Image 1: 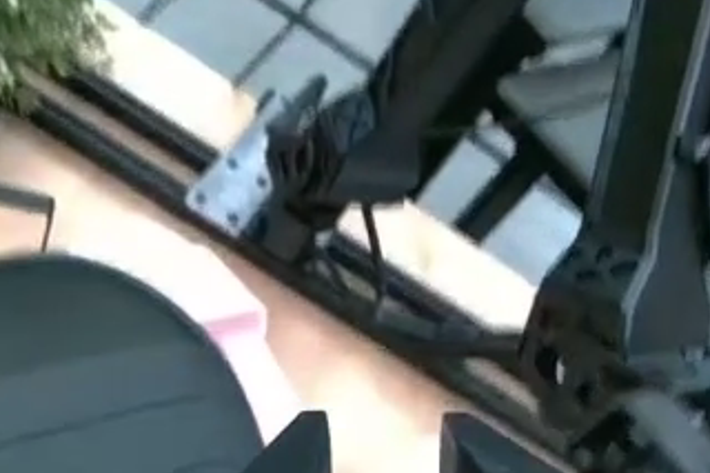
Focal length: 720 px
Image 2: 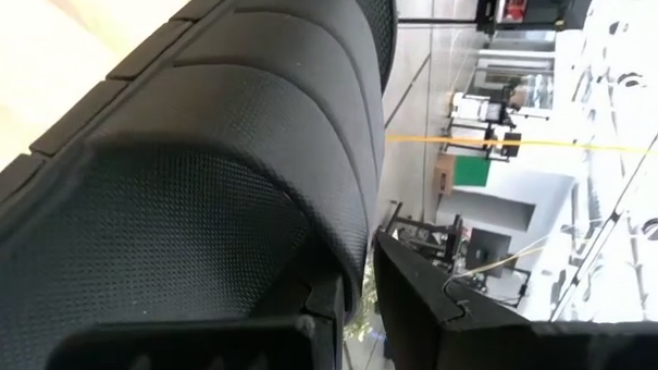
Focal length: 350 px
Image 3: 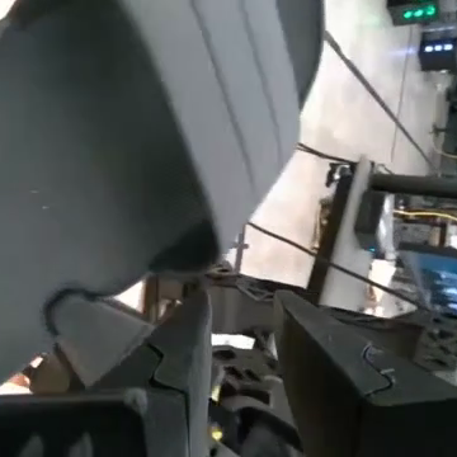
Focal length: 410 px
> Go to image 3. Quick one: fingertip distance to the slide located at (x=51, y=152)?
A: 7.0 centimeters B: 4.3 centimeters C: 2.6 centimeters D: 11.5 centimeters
A
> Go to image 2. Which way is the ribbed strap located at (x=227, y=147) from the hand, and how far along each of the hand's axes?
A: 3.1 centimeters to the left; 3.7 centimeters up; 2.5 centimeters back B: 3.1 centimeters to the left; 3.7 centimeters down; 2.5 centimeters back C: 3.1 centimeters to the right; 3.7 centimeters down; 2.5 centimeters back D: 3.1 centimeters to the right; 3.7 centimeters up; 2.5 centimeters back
A
